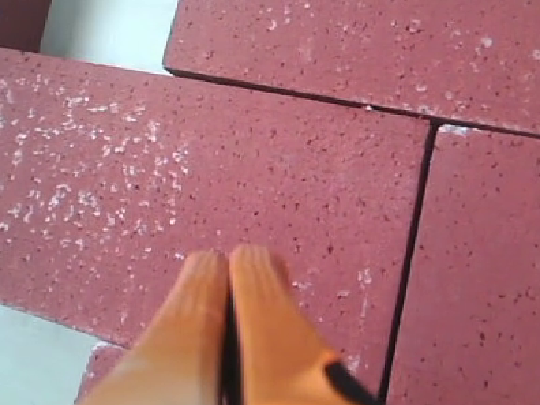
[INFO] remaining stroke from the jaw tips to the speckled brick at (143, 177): 17.5 centimetres
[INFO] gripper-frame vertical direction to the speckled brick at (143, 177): down
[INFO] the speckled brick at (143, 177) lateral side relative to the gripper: left
